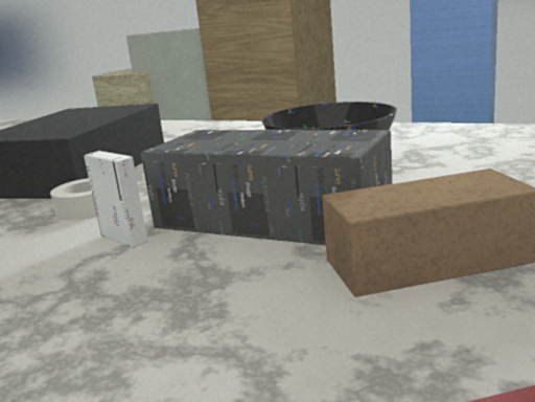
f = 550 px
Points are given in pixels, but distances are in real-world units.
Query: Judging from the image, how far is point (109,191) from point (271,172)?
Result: 4.3 in.
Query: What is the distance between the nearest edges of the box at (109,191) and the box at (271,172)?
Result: 0.7 in.
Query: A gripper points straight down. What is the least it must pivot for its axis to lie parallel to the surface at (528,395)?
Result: 90°.
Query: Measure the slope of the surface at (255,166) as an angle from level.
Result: 90°.
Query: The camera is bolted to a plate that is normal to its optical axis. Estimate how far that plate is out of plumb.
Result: 19°.
